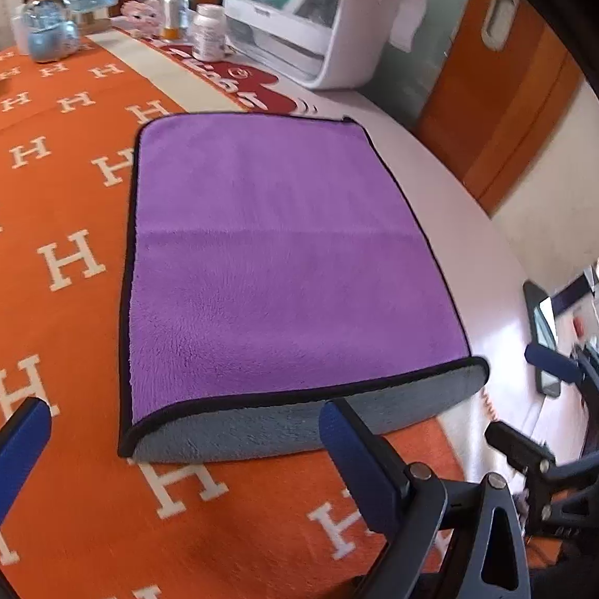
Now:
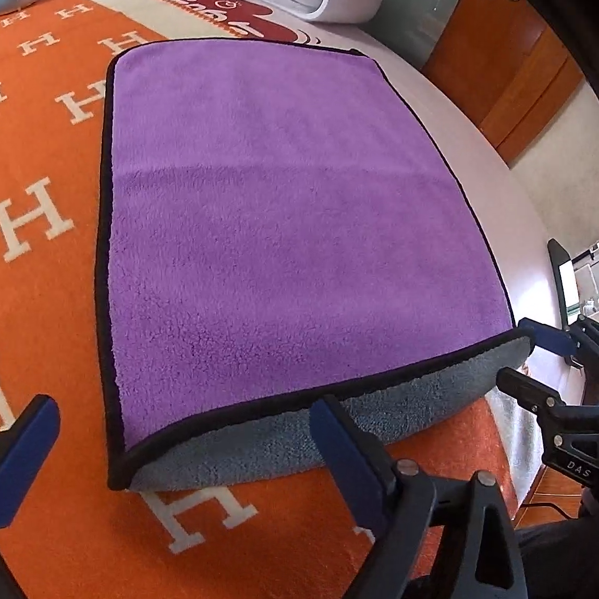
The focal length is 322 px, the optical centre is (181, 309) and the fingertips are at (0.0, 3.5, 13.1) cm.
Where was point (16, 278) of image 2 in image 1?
[59, 304]
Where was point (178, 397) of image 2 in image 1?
[173, 394]
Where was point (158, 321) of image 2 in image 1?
[163, 341]
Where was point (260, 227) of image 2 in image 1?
[242, 280]
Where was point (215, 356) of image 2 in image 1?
[201, 368]
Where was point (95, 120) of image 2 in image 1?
[124, 185]
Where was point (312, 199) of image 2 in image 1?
[285, 258]
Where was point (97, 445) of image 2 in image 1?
[111, 425]
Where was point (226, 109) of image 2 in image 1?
[227, 182]
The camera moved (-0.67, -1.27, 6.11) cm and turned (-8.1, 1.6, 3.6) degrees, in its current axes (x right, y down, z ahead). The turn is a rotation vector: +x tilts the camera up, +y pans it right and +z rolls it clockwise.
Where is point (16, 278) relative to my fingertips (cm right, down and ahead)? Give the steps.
In image 1: (59, 304)
Lens distortion: too large to triangulate
Depth by eye ≈ 15.9 cm
Right of the camera ≈ -9.0 cm
Down from the camera ≈ -1.7 cm
From the fingertips = (right, down, depth) − fingertips = (-9.0, -1.7, 15.9) − (0.0, 3.5, 13.1) = (-9.0, -5.2, 2.8) cm
Would the fingertips close on that exact spot? no
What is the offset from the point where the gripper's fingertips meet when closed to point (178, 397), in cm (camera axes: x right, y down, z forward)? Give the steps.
In image 1: (173, 394)
Lens distortion: small
Without the rotation = (173, 394) rotated by (8.1, -1.6, -3.6) degrees = (168, 347)
Parallax in y = 347 − 397 = -50 px
Pixels from centre = 347 − 309 = 38 px
Depth = (focal length × move down − pixels from centre × move ahead) ÷ parallax = (322 × (-1.27) − 38 × 6.11) ÷ (-50) = (-408.94 − 232.18) ÷ (-50) = -641.12 ÷ (-50) = 12.8 cm
Right of the camera = (x − centre x) × depth ÷ focal length = (178 − 181) × 12.8 ÷ 322 = -0.1 cm
Down from the camera = (y − centre y) × depth ÷ focal length = (397 − 309) × 12.8 ÷ 322 = 3.5 cm
From the fingertips = (right, down, depth) − fingertips = (-0.1, 3.5, 12.8) − (0.0, 3.5, 13.1) = (-0.1, 0.0, -0.3) cm
Would the fingertips close on that exact spot? yes
